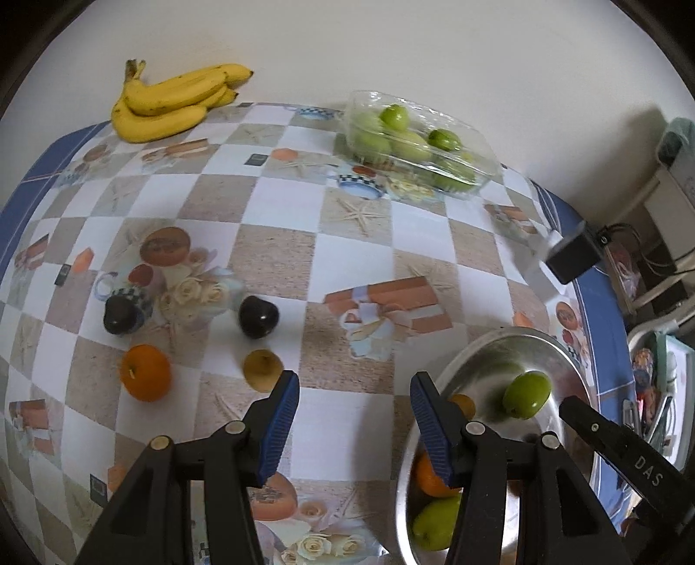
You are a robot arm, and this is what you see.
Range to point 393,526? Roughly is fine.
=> 13 centimeters
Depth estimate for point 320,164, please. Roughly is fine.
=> 25 centimeters
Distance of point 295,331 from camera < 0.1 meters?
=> No
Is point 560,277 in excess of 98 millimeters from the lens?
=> Yes
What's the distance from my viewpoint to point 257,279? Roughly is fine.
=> 19 centimeters
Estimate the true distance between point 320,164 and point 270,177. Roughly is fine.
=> 6 centimeters
